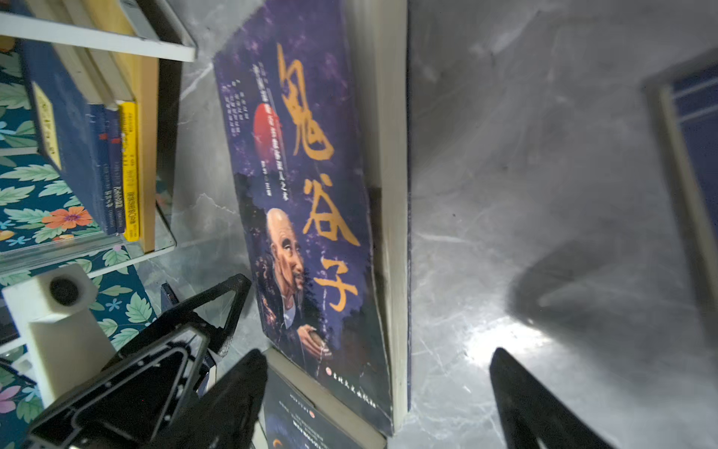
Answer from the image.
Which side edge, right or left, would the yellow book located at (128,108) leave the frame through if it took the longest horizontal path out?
Right.
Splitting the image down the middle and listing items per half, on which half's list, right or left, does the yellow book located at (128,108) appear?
Left.
